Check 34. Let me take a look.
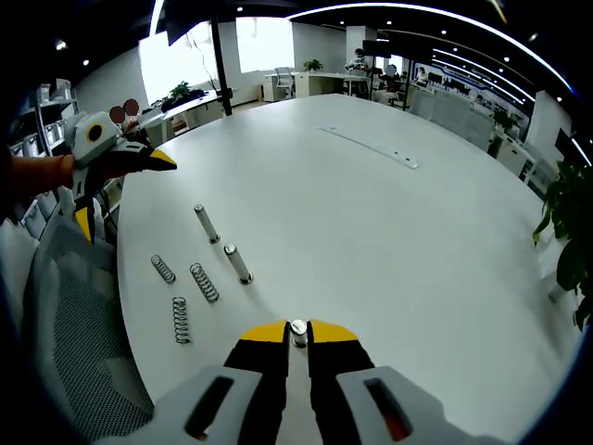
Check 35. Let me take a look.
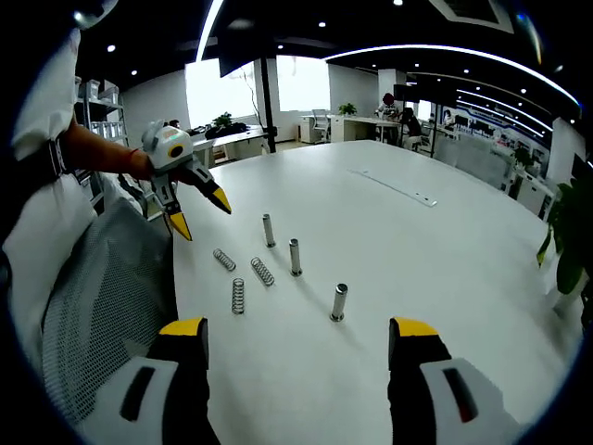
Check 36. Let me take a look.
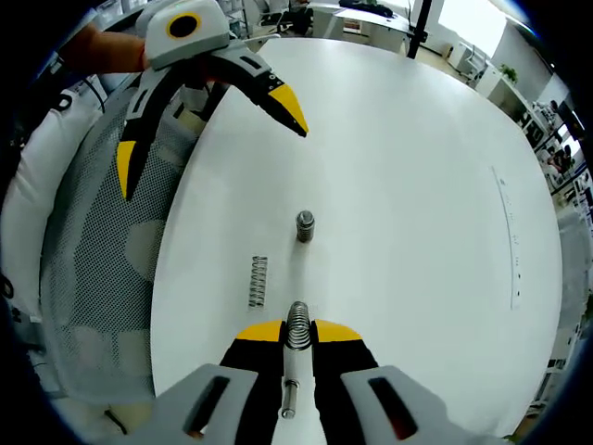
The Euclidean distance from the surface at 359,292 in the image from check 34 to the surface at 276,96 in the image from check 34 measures 4895 millimeters.
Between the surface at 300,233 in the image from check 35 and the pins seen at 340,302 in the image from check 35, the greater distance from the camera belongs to the surface at 300,233 in the image from check 35.
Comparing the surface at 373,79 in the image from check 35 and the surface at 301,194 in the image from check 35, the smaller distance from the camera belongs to the surface at 301,194 in the image from check 35.
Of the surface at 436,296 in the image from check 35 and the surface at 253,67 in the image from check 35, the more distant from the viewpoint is the surface at 253,67 in the image from check 35.
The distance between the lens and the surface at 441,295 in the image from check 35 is 217 millimeters.
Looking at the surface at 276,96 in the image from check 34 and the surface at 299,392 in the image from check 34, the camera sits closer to the surface at 299,392 in the image from check 34.
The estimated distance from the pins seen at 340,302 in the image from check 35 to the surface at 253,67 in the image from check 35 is 5118 millimeters.
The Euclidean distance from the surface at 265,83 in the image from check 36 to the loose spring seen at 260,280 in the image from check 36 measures 188 millimeters.
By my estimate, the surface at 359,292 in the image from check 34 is 192 millimeters from the camera.
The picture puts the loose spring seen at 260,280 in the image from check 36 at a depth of 196 millimeters.
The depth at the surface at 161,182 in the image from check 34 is 372 millimeters.
